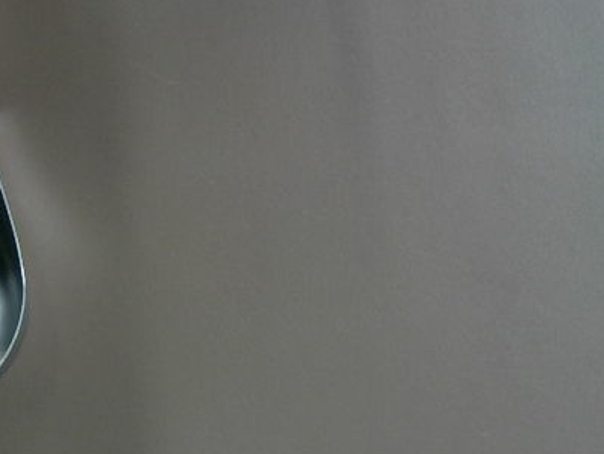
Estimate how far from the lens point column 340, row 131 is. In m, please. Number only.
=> 0.344
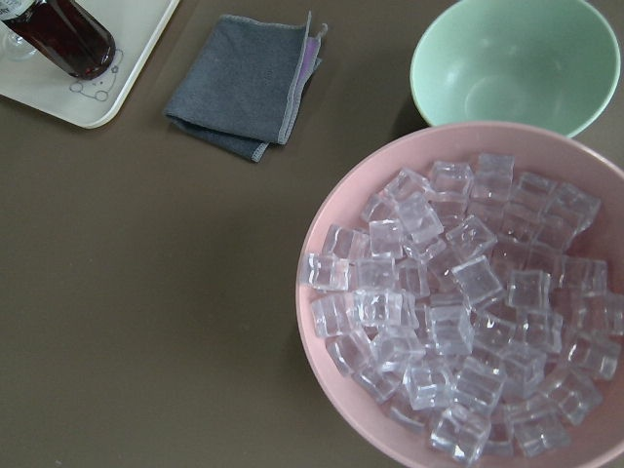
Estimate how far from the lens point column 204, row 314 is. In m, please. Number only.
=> 0.390
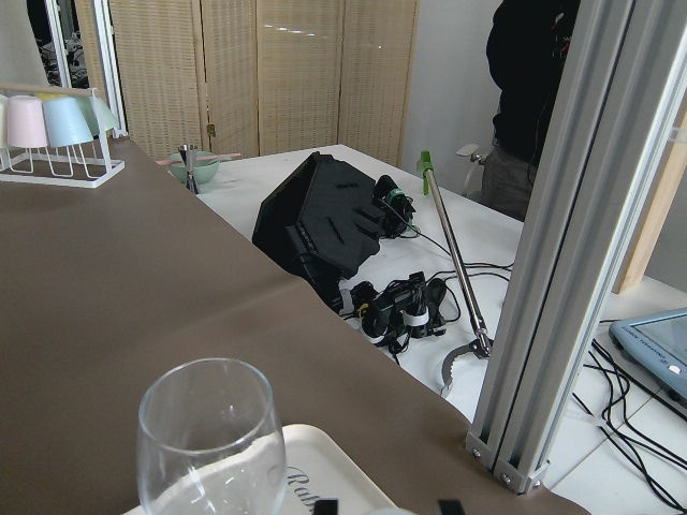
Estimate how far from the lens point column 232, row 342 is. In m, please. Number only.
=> 0.588
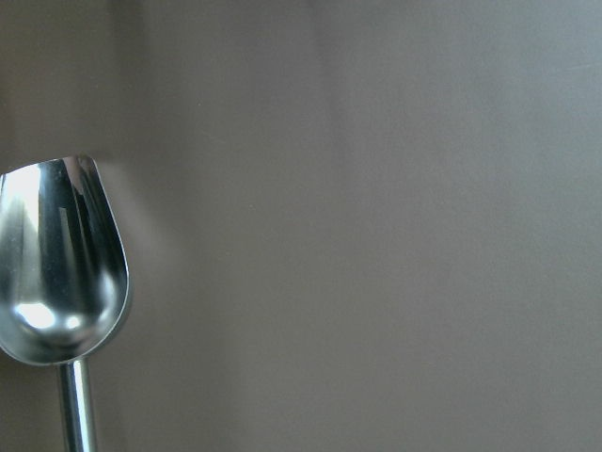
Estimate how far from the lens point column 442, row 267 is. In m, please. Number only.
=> 0.329
